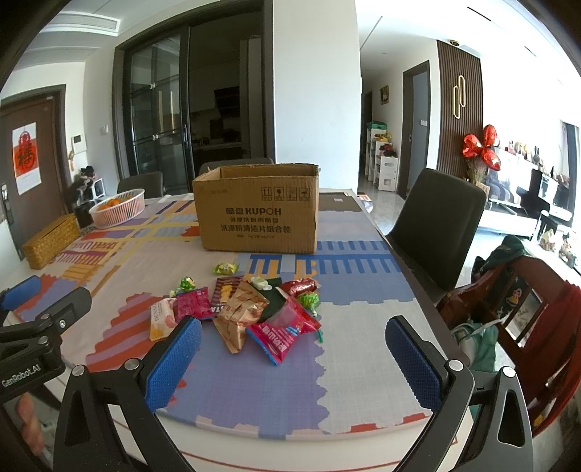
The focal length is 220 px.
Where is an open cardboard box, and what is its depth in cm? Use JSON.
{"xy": [257, 208], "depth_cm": 38.3}
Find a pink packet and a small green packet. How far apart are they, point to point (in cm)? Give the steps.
Pink packet: at (279, 336), depth ≈ 23.7 cm
Small green packet: at (224, 268), depth ≈ 36.8 cm
Offset across the image ≈ 12.0 cm
Depth offset = 36.8 - 23.7 = 13.1 cm
Total distance = sqrt(offset across the image^2 + depth offset^2) = sqrt(12.0^2 + 13.1^2) = 17.8 cm
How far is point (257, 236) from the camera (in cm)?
41.2
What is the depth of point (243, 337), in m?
0.25
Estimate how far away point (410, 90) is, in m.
2.48
